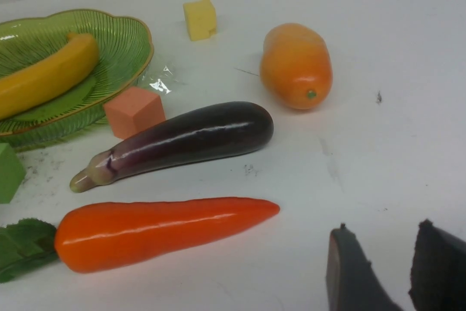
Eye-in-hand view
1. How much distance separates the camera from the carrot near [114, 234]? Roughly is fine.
25 centimeters
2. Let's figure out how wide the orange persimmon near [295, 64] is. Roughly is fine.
6 centimeters
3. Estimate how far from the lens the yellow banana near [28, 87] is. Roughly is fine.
37 centimeters
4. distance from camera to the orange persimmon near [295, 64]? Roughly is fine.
34 centimeters
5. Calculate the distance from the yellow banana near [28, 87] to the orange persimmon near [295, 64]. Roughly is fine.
25 centimeters
